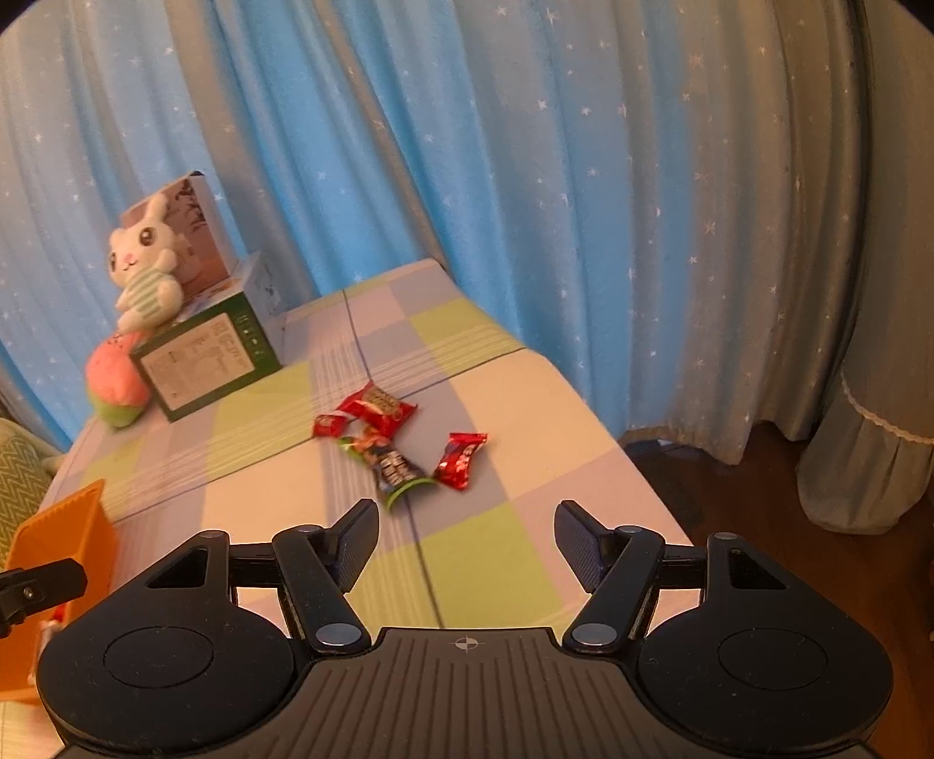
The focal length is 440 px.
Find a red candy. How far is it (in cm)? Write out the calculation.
Location: (452, 470)
Opposite edges: (447, 485), (470, 432)
Size in the image = √((470 − 447)² + (485 − 432)²) = 58 px
Actual size ≈ 5.0 cm
Distance from the camera = focal length × actual size ÷ size in the image = 440 × 5.0 ÷ 58 = 37.9 cm
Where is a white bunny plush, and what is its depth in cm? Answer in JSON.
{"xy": [144, 262], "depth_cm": 46.5}
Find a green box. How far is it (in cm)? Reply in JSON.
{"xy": [225, 341], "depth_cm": 52.7}
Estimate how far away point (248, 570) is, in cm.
8.0
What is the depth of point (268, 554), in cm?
8.3
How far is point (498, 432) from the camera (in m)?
0.384
